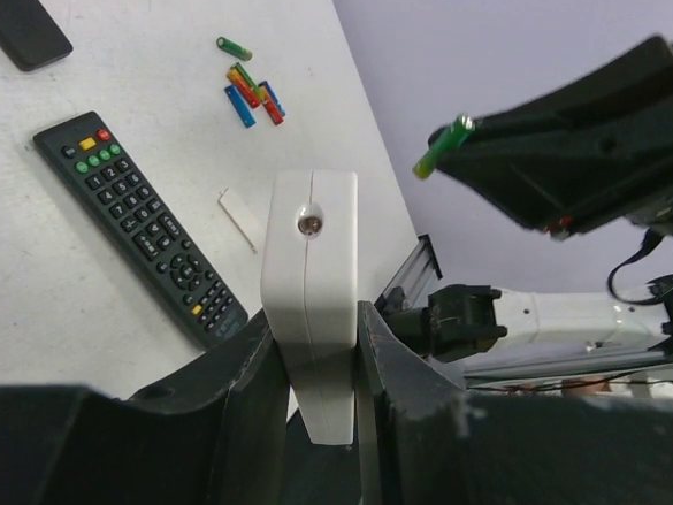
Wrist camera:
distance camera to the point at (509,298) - 52.5 cm
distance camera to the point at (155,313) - 31.3 cm
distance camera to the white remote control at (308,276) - 8.9 cm
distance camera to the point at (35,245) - 25.4 cm
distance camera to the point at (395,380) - 8.2 cm
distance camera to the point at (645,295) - 51.6 cm
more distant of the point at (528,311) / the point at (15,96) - The point at (528,311)
